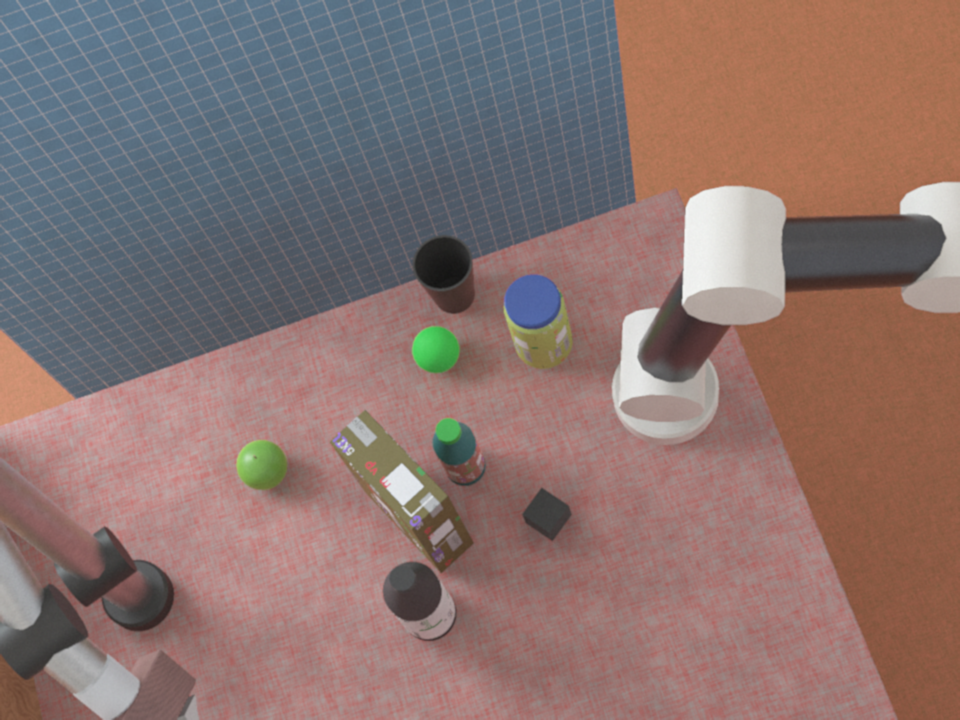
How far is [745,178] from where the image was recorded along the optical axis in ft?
10.115

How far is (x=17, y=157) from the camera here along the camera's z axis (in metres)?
2.220

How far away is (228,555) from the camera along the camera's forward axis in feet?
7.151

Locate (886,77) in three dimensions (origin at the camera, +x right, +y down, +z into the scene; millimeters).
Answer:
(758, -527, 3117)

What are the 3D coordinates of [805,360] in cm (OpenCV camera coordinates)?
(57.3, 0.1, 294.3)

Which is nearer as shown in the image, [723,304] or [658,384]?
[723,304]

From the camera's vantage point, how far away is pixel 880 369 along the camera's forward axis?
2.918 metres

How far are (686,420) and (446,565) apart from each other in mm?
356

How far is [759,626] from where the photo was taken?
6.738 feet

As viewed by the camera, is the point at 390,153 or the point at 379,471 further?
the point at 390,153

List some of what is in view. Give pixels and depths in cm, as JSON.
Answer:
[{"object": "block", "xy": [547, 514], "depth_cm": 209.7}, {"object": "bottle", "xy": [458, 452], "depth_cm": 206.1}]

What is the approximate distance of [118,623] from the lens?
213.3 cm

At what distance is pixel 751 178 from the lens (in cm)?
308.2

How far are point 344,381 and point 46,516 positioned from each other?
52.3 cm

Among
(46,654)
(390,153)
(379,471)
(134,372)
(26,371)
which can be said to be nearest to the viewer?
(46,654)

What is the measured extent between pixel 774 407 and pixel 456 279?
0.870m

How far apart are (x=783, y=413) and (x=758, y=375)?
0.082 meters

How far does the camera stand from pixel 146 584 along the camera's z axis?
2118 mm
